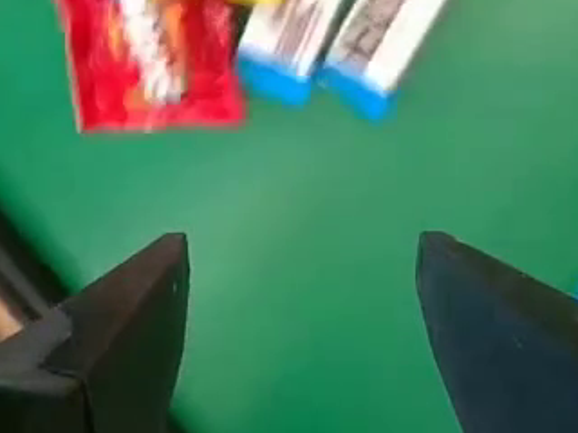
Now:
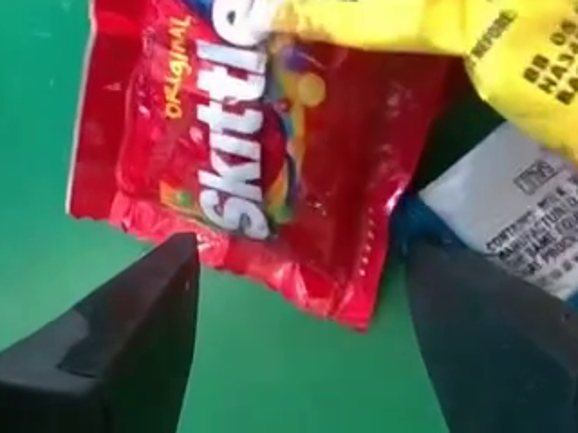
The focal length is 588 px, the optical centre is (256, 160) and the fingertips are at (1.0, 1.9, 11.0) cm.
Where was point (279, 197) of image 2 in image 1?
[181, 70]
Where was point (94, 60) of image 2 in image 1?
[71, 47]
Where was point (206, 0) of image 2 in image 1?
out of view
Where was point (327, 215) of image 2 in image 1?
[204, 70]
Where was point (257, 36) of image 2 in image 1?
out of view
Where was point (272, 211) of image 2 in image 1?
[180, 78]
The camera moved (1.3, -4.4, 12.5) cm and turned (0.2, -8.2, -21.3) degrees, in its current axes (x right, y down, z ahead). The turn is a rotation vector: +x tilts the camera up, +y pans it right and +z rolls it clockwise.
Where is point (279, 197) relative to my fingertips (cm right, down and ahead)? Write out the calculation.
Match in image 1: (181, 70)
Lens distortion: small
Corrected for the turn = (181, 70) rotated by (-0.2, 8.2, 21.3) degrees = (301, 67)
Parallax in y = 67 - 197 = -130 px
Pixels from centre = 67 - 160 = -93 px
Depth = (focal length * move down - pixels from centre * move ahead) / parallax = (588 * (-4.4) - (-93) * 12.5) / (-130) = (-2587.2 - (-1162.5)) / (-130) = -1424.7 / (-130) = 11.0 cm
Right of the camera = (x - centre x) * depth / focal length = (279 - 256) * 11.0 / 588 = 0.4 cm
Down from the camera = (y - centre y) * depth / focal length = (197 - 160) * 11.0 / 588 = 0.7 cm
From the fingertips = (right, down, depth) - fingertips = (0.4, 0.7, 11.0) - (1.0, 1.9, 11.0) = (-0.6, -1.2, 0.0) cm
Between the fingers? maybe
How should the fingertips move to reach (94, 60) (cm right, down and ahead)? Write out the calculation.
Match in image 1: (71, 47)
Lens distortion: small
Corrected for the turn = (71, 47) rotated by (-0.2, 8.2, 21.3) degrees = (209, 10)
Parallax in x = 209 - 94 = 115 px
Pixels from centre = 209 - 256 = -47 px
Depth = (focal length * move right - pixels from centre * move ahead) / parallax = (588 * 1.3 - (-47) * 12.5) / 115 = (764.4 - (-587.5)) / 115 = 1351.9 / 115 = 11.8 cm
Right of the camera = (x - centre x) * depth / focal length = (94 - 256) * 11.8 / 588 = -3.3 cm
Down from the camera = (y - centre y) * depth / focal length = (60 - 160) * 11.8 / 588 = -2.0 cm
From the fingertips = (right, down, depth) - fingertips = (-3.3, -2.0, 11.8) - (1.0, 1.9, 11.0) = (-4.3, -3.9, 0.8) cm
Between the fingers? no
